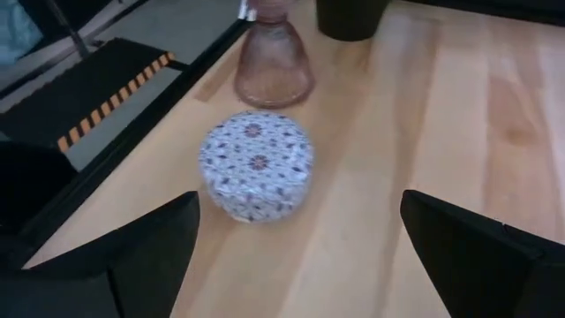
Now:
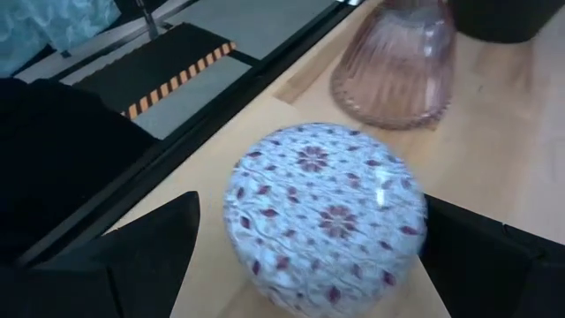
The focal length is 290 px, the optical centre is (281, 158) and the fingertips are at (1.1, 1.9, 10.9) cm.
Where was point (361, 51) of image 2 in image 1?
[248, 60]
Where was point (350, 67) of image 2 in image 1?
[243, 72]
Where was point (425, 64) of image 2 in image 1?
[289, 64]
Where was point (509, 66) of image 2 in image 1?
[355, 57]
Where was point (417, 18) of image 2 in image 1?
[275, 36]
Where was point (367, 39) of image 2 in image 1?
[249, 51]
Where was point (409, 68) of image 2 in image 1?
[279, 67]
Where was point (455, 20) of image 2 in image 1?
[320, 28]
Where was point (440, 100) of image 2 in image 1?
[306, 85]
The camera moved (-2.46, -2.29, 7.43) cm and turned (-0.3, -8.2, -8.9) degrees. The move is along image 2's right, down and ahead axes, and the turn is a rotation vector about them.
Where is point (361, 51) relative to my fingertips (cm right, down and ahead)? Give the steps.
Same point in image 1: (248, 60)
Lens distortion: small
With the camera's turn undone = (248, 60) rotated by (0.3, 8.2, 8.9) degrees = (305, 58)
Shift in x = 305 - 361 = -56 px
Pixels from centre = 305 - 281 = 24 px
Depth = (focal length * move right - pixels from centre * move ahead) / shift = (290 * (-2.46) - 24 * 7.43) / (-56) = (-713.4 - 178.32) / (-56) = -891.72 / (-56) = 15.9 cm
Right of the camera = (x - centre x) * depth / focal length = (361 - 281) * 15.9 / 290 = 4.4 cm
Down from the camera = (y - centre y) * depth / focal length = (51 - 158) * 15.9 / 290 = -5.9 cm
From the fingertips = (right, down, depth) - fingertips = (4.4, -5.9, 15.9) - (1.1, 1.9, 10.9) = (3.3, -7.8, 5.0) cm
Between the fingers? no
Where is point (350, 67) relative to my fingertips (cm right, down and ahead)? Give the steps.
Same point in image 1: (243, 72)
Lens distortion: small
With the camera's turn undone = (243, 72) rotated by (0.3, 8.2, 8.9) degrees = (298, 69)
Shift in x = 298 - 350 = -52 px
Pixels from centre = 298 - 281 = 17 px
Depth = (focal length * move right - pixels from centre * move ahead) / shift = (290 * (-2.46) - 17 * 7.43) / (-52) = (-713.4 - 126.31) / (-52) = -839.71 / (-52) = 16.1 cm
Right of the camera = (x - centre x) * depth / focal length = (350 - 281) * 16.1 / 290 = 3.8 cm
Down from the camera = (y - centre y) * depth / focal length = (67 - 158) * 16.1 / 290 = -5.1 cm
From the fingertips = (right, down, depth) - fingertips = (3.8, -5.1, 16.1) - (1.1, 1.9, 10.9) = (2.7, -7.0, 5.2) cm
Between the fingers? no
